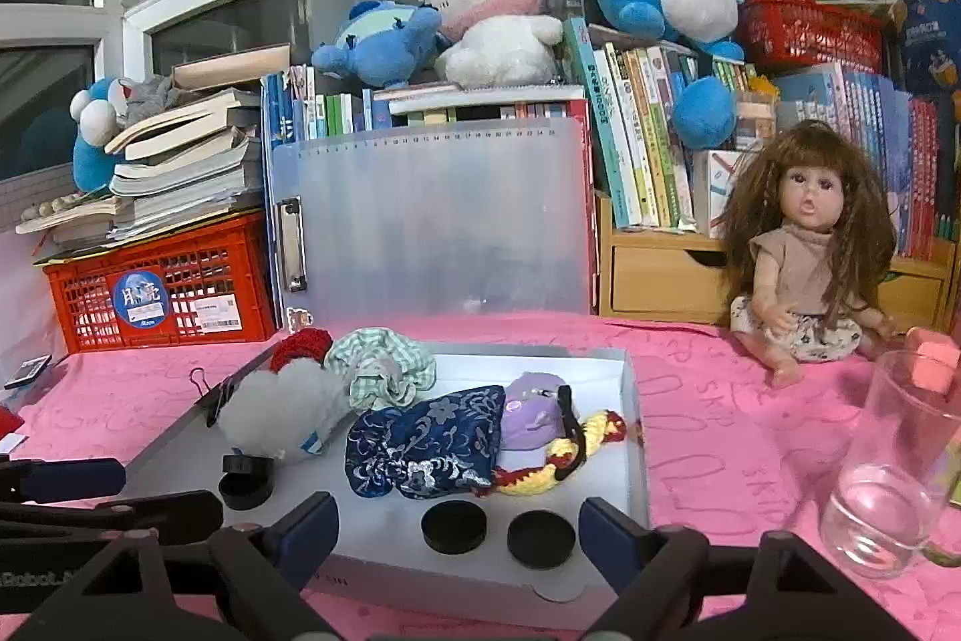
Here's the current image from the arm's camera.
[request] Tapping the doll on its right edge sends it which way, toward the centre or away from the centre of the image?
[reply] Toward the centre
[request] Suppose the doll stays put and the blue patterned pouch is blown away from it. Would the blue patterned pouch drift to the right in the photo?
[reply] No
